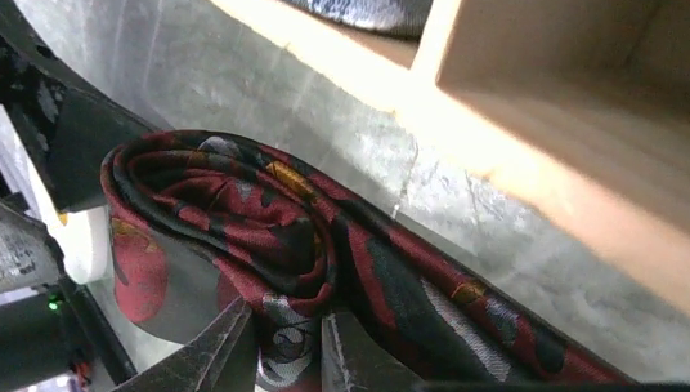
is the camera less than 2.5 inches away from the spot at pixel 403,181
no
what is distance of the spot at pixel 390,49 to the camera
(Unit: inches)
Around 2.7 inches.
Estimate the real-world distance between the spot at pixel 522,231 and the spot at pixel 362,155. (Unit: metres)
Around 0.047 metres, point to point.
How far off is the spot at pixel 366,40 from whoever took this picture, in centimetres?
Approximately 6.9 centimetres.
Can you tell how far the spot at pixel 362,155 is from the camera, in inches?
Its depth is about 5.7 inches.
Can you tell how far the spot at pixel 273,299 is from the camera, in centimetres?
Depth: 12.9 centimetres.
